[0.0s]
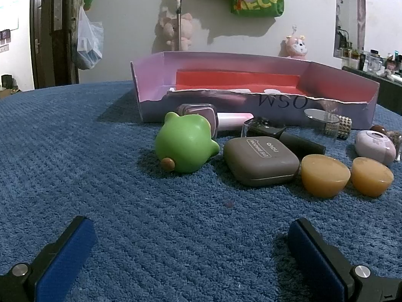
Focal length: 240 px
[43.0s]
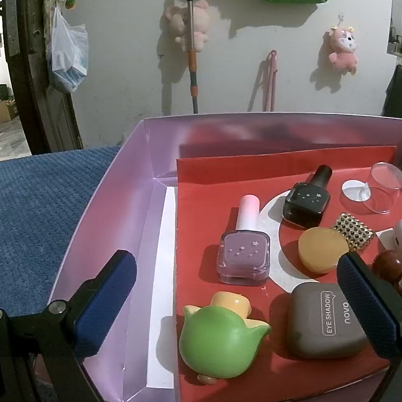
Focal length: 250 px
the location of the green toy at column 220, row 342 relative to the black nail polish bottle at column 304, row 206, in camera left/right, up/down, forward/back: 6 centimetres to the left, 5 centimetres down and 10 centimetres back
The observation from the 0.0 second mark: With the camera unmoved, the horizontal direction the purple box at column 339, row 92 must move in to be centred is left.
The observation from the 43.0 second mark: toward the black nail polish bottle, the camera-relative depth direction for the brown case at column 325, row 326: farther
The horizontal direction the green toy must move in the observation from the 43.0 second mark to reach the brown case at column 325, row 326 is right.
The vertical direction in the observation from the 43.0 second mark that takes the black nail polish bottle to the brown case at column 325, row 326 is down.
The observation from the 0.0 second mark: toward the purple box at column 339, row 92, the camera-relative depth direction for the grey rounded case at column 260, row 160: farther
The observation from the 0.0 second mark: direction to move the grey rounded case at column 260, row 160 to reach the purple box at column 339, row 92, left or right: right
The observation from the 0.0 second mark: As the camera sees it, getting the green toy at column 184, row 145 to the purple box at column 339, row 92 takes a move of 26 centimetres to the right, 10 centimetres up and 18 centimetres forward.
